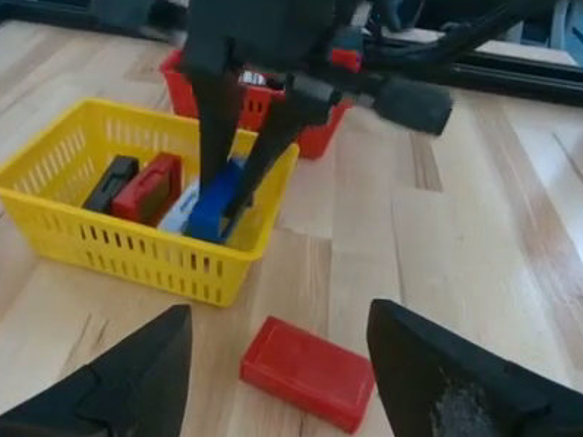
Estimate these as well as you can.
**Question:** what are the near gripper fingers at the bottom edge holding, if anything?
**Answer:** nothing

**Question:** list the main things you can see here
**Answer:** baskets, small blocks, robot grippers, wooden table

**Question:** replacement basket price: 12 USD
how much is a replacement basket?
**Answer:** A replacement basket is 12 USD.

**Question:** How far would the fingers have to move in a straight line to touch the yellow basket near [85, 229]? Reply in plain English.
**Answer:** 165 mm in a straight line.

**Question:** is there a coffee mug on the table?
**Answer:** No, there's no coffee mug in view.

